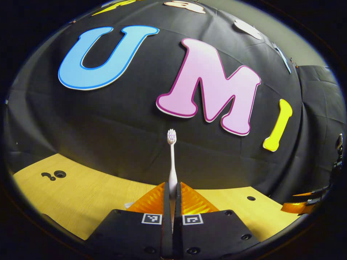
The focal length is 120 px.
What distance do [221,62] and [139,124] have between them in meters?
0.36

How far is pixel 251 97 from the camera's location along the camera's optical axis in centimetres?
35.4

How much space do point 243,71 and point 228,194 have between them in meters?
0.61

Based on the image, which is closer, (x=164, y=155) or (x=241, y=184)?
(x=164, y=155)

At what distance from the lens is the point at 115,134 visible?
1.092ft

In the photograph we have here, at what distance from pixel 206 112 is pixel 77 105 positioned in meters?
0.42

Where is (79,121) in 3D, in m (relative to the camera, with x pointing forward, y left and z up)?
(0.295, 0.318, 0.035)

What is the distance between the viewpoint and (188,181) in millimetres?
424

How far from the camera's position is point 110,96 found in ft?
0.98

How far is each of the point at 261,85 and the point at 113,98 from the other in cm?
56.1

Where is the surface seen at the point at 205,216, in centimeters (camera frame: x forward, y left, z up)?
(5.9, -2.3, -7.0)

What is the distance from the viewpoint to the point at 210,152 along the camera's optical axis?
0.39 metres

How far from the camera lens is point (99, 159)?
13.72 inches

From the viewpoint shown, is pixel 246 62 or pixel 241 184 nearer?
pixel 246 62

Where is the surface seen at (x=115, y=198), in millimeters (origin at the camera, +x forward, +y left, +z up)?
(258, 177, -235)

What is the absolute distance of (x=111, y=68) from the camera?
26.5cm

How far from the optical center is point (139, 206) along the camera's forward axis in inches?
3.03

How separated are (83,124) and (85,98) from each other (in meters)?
0.10

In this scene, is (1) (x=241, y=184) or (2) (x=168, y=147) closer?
(2) (x=168, y=147)

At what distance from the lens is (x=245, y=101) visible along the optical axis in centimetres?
35.4

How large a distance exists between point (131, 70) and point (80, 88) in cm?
18.3
